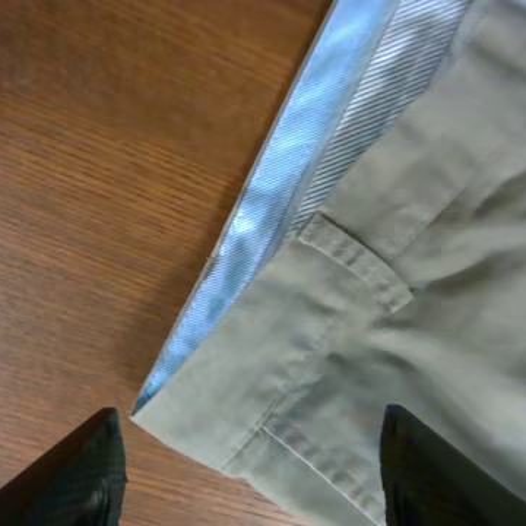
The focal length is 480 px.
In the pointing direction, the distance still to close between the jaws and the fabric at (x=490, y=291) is 9cm.
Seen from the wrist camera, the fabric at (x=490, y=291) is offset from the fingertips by 9cm to the right.
